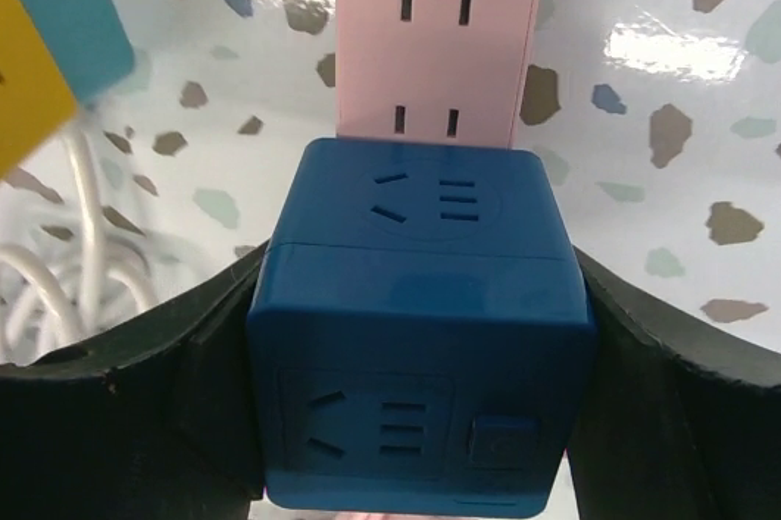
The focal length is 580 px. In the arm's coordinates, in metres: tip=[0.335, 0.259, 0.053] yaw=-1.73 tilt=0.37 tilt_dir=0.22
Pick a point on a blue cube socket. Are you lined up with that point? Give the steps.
Blue cube socket: at (422, 326)
Spot straight below the gripper: (418, 247)
Error right in the picture ≈ 0.010 m
Error up in the picture ≈ 0.023 m (as if seen from straight overhead; perspective puts the point's pixel below the landing spot)
Picture right, in the arm's axes = (cos(yaw), sin(yaw)) = (cos(-1.73), sin(-1.73)) = (-0.159, -0.987)
Picture up, in the arm's axes = (-sin(yaw), cos(yaw)) = (0.987, -0.159)
Move = error right × picture right + error up × picture up = 0.010 × (-0.159, -0.987) + 0.023 × (0.987, -0.159) = (0.021, -0.014) m
New position = tip + move = (0.335, 0.259) + (0.021, -0.014) = (0.356, 0.245) m
Length of the move = √(0.021² + (-0.014)²) = 0.025 m
Lined up (within 0.02 m)? 0.025 ≥ 0.02, so no
